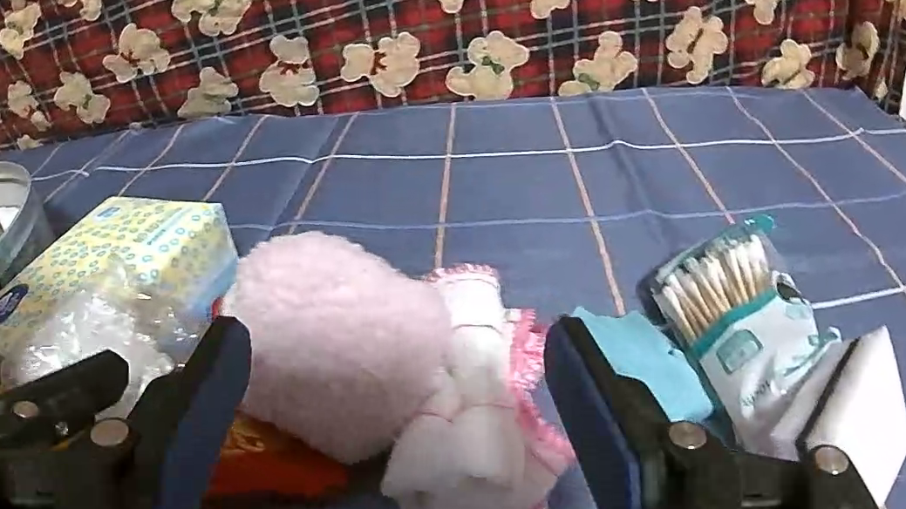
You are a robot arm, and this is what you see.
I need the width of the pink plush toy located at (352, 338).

Just about 7.2cm.

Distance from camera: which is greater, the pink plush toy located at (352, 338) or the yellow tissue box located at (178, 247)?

The yellow tissue box, I'd say.

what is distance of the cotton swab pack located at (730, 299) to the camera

Approximately 19.3cm.

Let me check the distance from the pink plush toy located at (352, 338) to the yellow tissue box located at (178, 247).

It comes to 11.9cm.

